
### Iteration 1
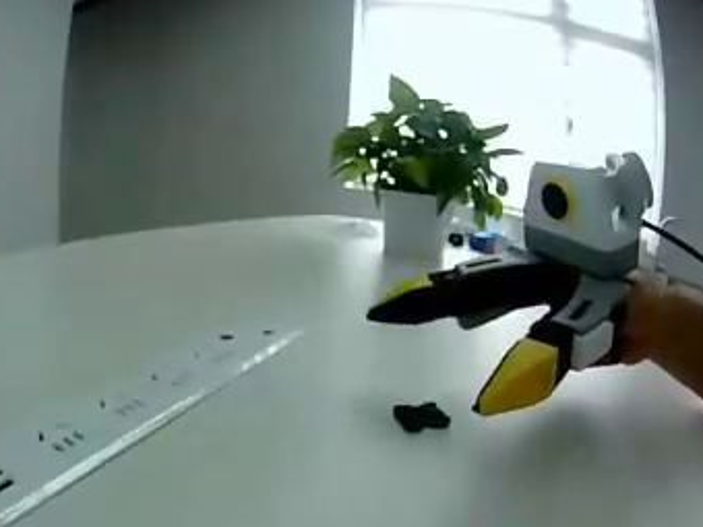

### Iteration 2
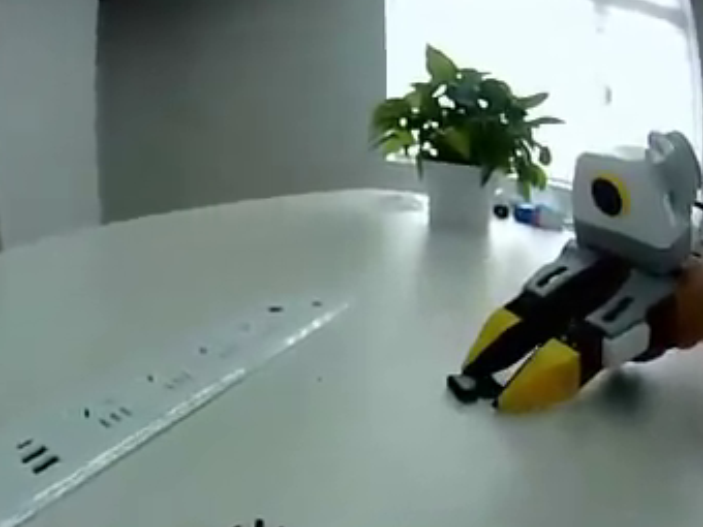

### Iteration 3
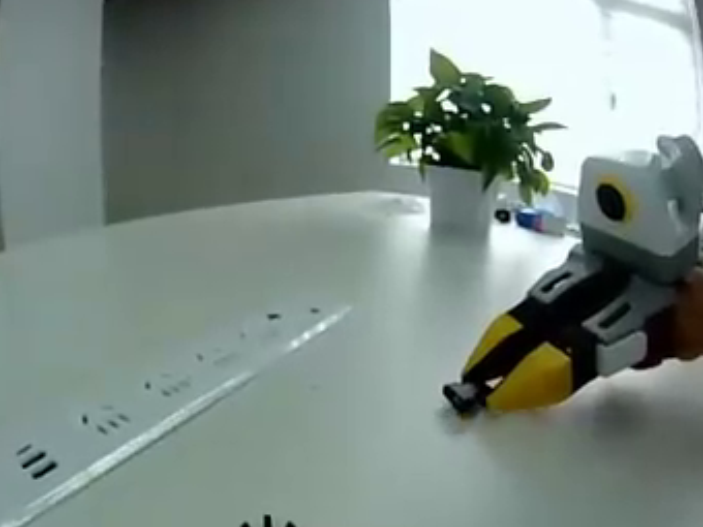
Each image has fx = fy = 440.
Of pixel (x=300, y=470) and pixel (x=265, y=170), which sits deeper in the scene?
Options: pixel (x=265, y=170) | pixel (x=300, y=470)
pixel (x=265, y=170)
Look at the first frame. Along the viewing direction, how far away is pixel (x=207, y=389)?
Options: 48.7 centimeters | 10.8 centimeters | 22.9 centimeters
22.9 centimeters
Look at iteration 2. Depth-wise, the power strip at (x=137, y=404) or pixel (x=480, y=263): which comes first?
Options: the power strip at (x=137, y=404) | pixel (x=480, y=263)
the power strip at (x=137, y=404)
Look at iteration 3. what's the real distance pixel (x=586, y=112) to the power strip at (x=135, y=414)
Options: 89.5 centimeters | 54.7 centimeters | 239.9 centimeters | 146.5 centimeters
239.9 centimeters
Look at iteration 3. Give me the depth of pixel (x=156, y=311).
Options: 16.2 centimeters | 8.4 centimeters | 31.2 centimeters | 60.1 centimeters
31.2 centimeters
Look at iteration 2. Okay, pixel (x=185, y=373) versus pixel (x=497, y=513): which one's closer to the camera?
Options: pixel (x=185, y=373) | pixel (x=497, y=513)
pixel (x=497, y=513)
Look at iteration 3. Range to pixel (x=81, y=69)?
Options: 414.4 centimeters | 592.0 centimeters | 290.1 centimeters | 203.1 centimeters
203.1 centimeters
